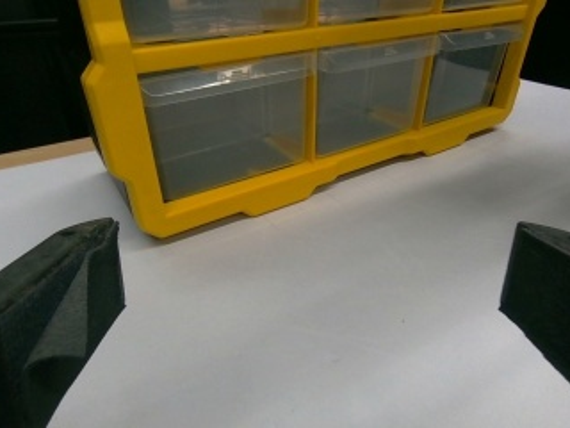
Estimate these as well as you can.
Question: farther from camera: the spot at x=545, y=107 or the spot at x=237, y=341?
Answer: The spot at x=545, y=107.

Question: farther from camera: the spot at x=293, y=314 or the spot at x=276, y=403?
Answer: The spot at x=293, y=314.

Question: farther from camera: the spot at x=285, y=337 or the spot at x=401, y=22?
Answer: The spot at x=401, y=22.

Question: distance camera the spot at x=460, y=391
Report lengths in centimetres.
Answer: ~16.8 cm.

